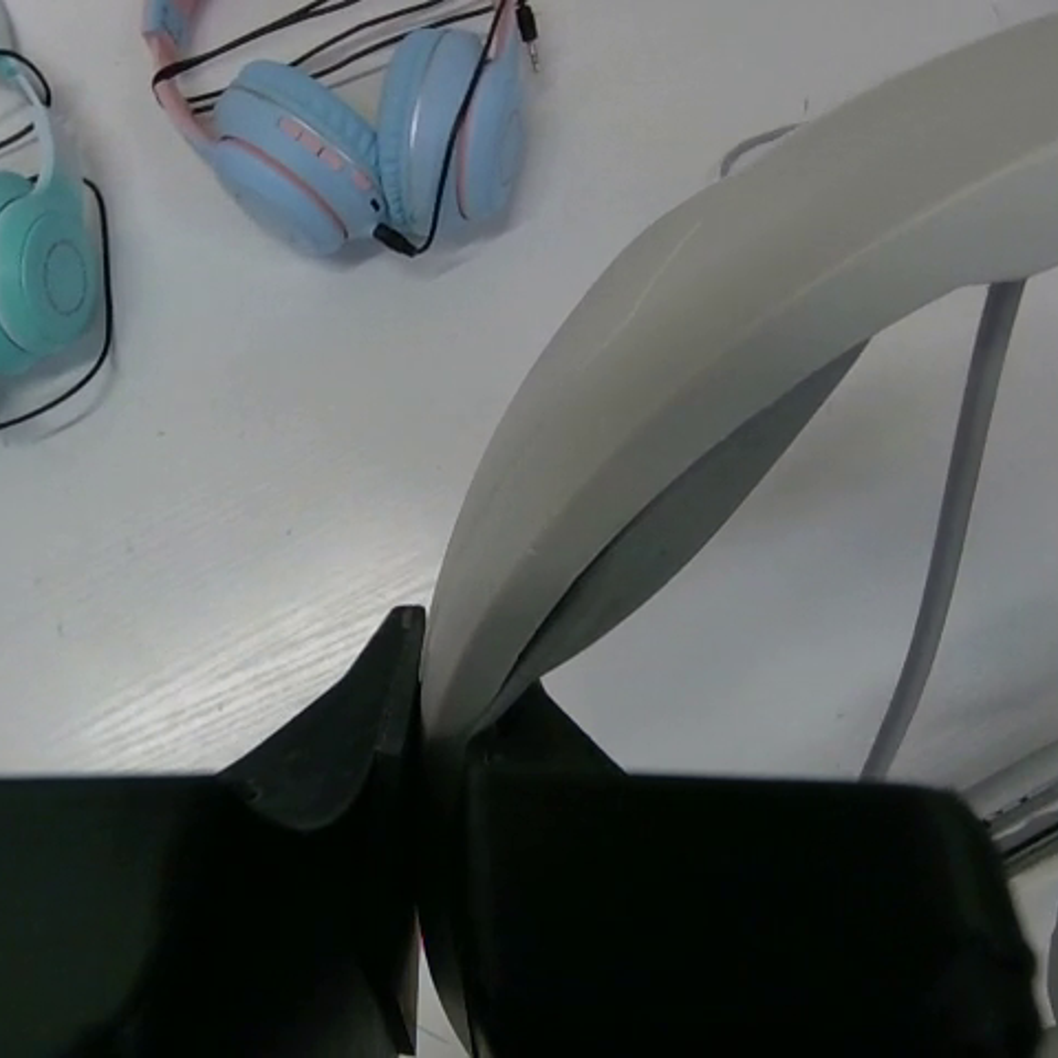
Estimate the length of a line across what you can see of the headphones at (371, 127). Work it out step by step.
Physical size ≈ 15.9 cm
Endpoints: (179, 127), (523, 127)
Size in pixels = 523 - 179 = 344 px
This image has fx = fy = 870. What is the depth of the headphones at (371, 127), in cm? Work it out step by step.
Depth = focal length * physical size / size in pixels = 870 * 15.9 / 344 = 40.2 cm
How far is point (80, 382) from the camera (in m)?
0.427
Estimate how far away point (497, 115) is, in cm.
37.4
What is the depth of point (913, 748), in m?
0.420
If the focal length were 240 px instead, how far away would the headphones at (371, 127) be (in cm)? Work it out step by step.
Depth = focal length * physical size / size in pixels = 240 * 15.9 / 344 = 11.1 cm
